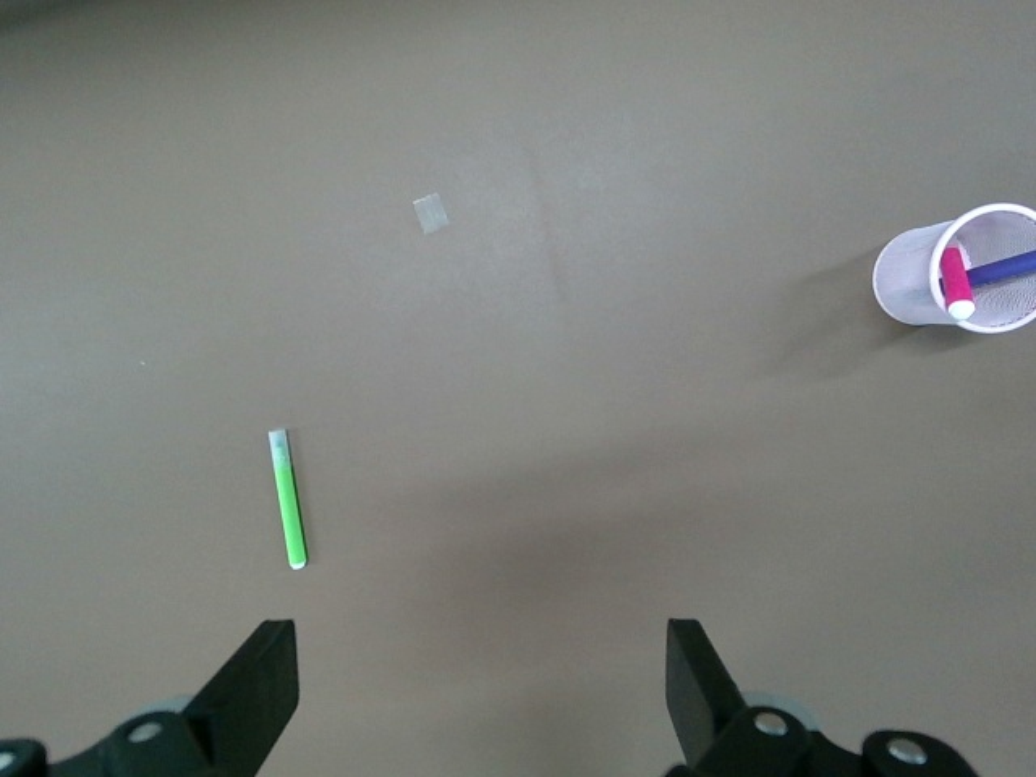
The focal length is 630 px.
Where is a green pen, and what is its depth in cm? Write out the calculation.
Location: (290, 499)
Edges: (277, 429), (299, 568)
Apparent size = √((299 - 277)² + (568 - 429)²) = 141 px
True size ≈ 13.4 cm
Depth = focal length · true size / apparent size = 630 · 13.4 / 141 = 59.9 cm
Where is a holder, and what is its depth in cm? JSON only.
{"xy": [908, 277], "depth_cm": 48.1}
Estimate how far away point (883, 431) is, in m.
0.549
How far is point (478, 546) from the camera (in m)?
0.583
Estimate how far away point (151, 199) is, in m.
0.563
